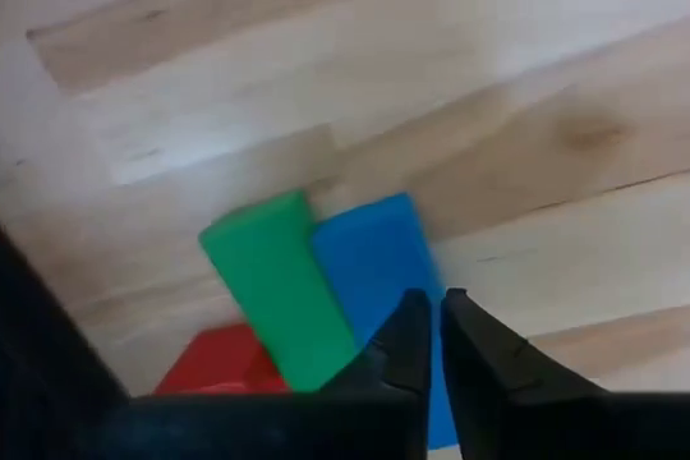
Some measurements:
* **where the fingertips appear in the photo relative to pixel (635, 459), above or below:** above
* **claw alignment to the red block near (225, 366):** left by 2.5 inches, then down by 1.0 inches
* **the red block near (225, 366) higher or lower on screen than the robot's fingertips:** lower
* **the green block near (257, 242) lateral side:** left
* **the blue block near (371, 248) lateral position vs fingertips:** left by 0.7 inches
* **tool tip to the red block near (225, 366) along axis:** 0.3 inches
